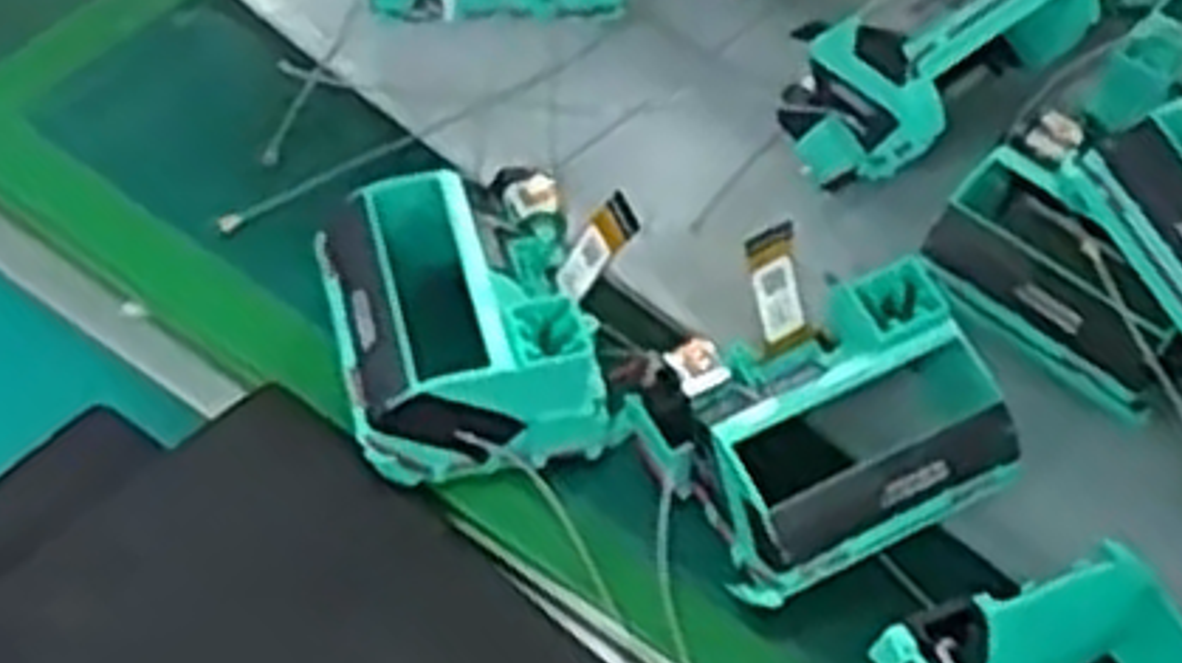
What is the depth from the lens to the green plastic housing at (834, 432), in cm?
39.8
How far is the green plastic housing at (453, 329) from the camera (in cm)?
41.2
